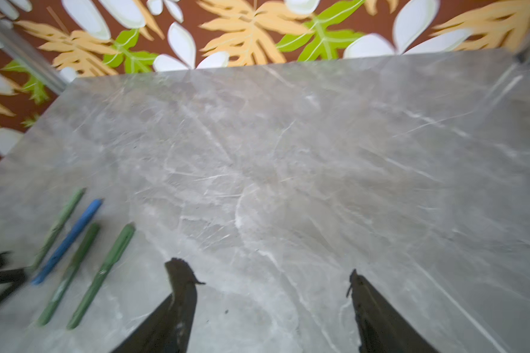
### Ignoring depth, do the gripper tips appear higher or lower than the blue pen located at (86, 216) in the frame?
lower

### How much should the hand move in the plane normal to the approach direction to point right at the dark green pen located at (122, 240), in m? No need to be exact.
0.24 left, then 0.15 down

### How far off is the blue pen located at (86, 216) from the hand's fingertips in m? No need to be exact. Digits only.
0.42

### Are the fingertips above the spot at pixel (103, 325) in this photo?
yes

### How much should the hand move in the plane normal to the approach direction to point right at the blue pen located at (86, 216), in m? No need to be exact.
0.33 left, then 0.14 down

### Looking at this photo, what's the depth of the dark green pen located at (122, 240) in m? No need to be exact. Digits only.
0.33

